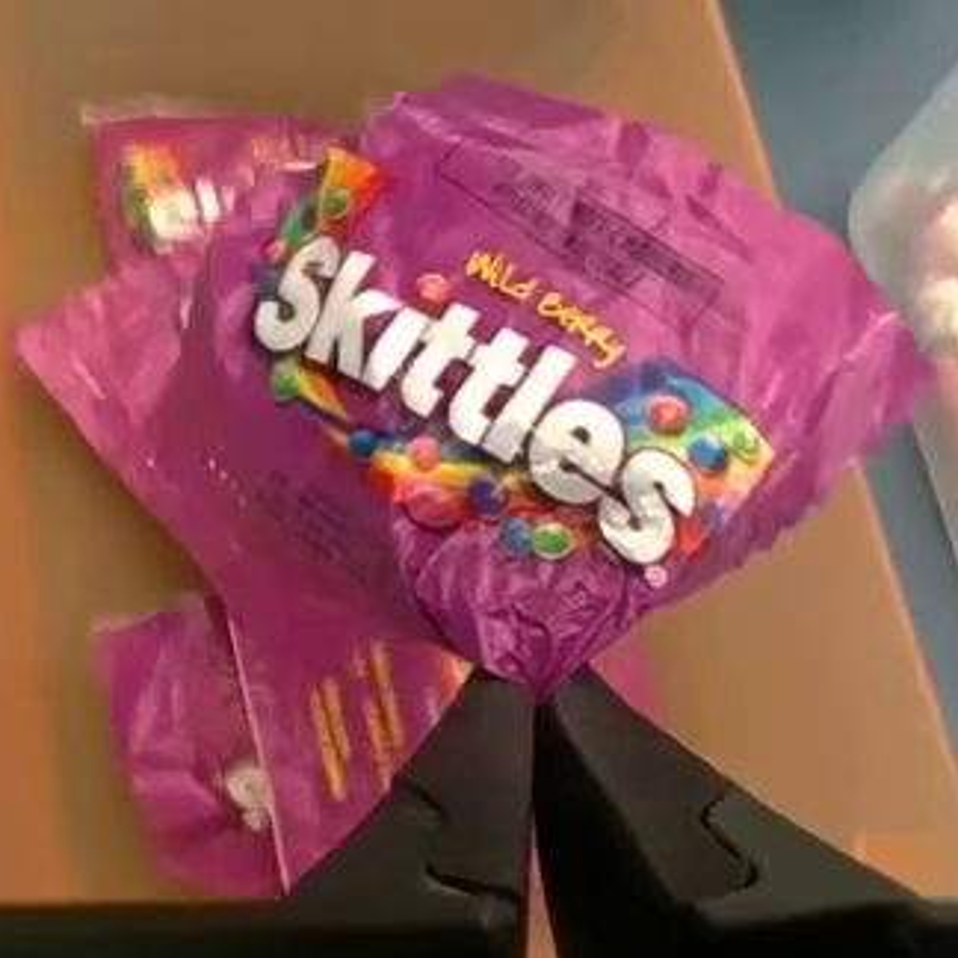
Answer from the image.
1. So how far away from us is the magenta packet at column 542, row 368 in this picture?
10.2 cm
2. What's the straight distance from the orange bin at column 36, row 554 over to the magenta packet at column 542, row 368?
10.6 cm
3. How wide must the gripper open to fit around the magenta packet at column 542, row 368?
6.4 cm
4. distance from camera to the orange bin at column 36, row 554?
16.6 cm
